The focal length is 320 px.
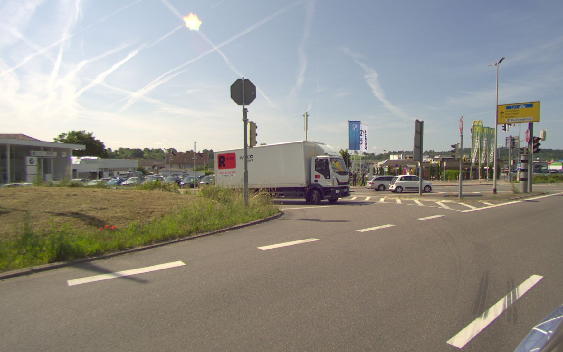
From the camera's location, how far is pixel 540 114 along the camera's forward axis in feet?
71.2

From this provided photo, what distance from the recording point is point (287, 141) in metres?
18.8

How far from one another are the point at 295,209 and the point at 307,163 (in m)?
3.98

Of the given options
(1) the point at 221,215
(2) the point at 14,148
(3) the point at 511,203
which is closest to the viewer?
(1) the point at 221,215

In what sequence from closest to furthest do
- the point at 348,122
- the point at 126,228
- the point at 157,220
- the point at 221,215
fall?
the point at 126,228 < the point at 157,220 < the point at 221,215 < the point at 348,122

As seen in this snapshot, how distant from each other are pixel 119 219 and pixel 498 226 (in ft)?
33.6

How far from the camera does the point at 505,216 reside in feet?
34.2

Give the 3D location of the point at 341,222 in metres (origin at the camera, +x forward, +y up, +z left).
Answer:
(9.55, -1.33, -1.79)

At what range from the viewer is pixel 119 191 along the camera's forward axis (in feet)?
49.5

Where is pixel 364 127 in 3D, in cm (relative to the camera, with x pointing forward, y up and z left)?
(4264, 631, -1118)

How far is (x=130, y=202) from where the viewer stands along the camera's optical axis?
38.0 ft

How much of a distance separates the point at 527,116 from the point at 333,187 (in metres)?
15.9

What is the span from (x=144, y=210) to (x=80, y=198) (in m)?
4.27

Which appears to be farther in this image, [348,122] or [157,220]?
[348,122]

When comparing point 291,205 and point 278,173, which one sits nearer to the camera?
point 291,205

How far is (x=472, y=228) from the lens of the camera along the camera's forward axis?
8.29 m

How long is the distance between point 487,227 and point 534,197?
43.2ft

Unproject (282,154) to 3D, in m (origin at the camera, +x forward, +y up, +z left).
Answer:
(18.92, 1.22, -0.10)

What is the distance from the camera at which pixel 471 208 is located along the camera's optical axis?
13.0 metres

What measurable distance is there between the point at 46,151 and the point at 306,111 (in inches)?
1828

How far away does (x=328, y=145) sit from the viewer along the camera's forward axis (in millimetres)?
19494

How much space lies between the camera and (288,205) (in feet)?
61.0

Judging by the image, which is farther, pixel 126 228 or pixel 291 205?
pixel 291 205
